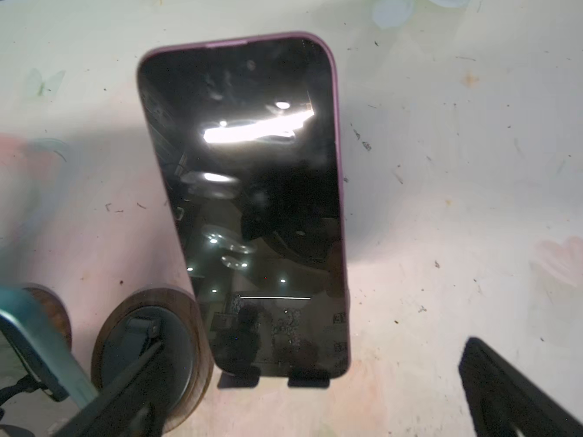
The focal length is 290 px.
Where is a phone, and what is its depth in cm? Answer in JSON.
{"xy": [240, 101], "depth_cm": 10.1}
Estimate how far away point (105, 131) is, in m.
0.276
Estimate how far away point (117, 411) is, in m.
0.069
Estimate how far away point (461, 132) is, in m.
0.241
